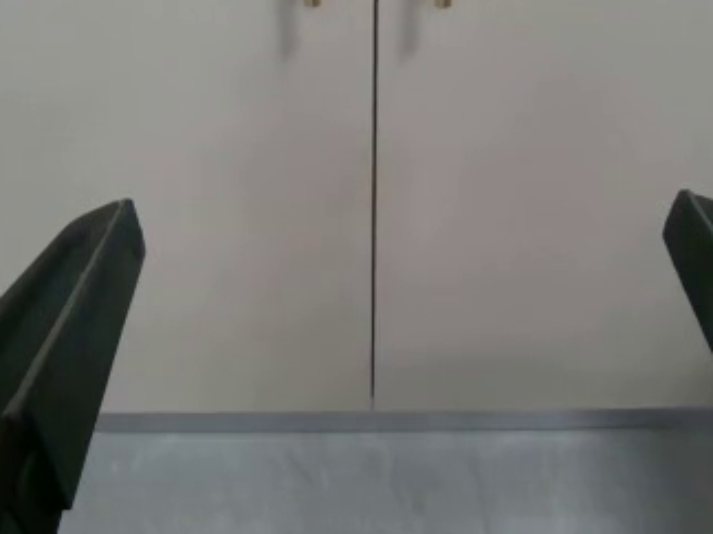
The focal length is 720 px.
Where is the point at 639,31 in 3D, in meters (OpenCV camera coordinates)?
(0.189, -0.159, 0.474)

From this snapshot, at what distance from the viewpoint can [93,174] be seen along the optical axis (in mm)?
542

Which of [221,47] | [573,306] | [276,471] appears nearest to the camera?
[221,47]

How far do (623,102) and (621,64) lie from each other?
3.1cm

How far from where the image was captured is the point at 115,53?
18.66 inches

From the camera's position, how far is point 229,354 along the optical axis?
0.695 m

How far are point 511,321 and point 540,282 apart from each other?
55mm

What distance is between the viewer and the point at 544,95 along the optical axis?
0.505 meters

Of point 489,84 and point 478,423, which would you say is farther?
point 478,423

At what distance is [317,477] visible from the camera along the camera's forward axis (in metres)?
0.850

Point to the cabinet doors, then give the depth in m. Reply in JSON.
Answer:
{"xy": [390, 110], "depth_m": 0.512}

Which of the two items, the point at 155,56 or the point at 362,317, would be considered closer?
the point at 155,56

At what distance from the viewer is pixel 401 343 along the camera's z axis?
0.694m

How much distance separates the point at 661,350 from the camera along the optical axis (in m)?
0.710

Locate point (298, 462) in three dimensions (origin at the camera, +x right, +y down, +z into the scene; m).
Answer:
(-0.071, 0.234, 0.864)

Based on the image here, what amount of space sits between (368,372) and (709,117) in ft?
1.265

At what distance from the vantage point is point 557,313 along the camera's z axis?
66.8 cm

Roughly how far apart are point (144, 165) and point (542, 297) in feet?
1.197
